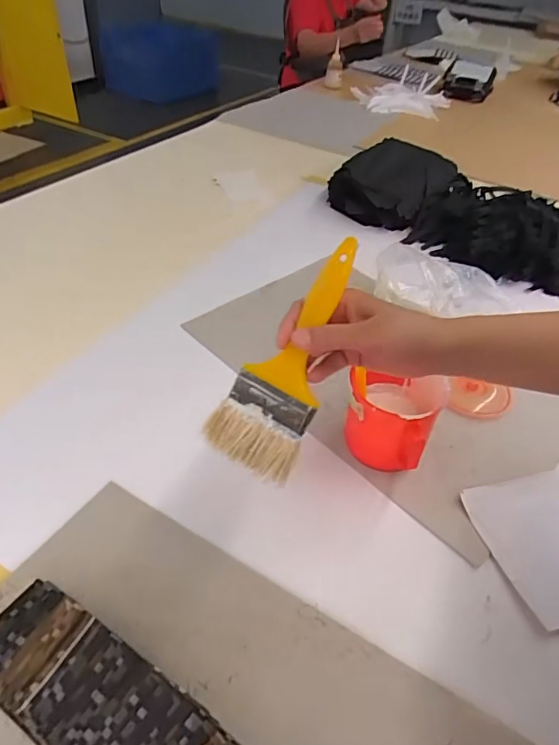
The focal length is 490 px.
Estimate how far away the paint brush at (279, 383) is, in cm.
39.1
